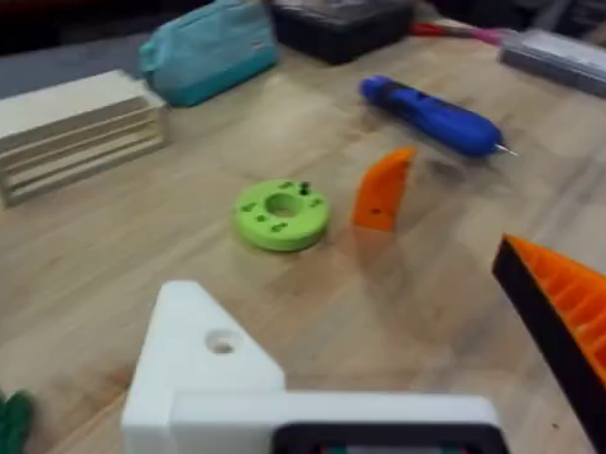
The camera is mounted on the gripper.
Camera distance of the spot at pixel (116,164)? 495mm.
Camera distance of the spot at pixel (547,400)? 328mm.
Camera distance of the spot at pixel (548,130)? 637mm.
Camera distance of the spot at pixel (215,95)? 639mm.
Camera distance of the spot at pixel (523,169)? 556mm.
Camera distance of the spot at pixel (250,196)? 442mm.
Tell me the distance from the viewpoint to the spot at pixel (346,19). 734mm.
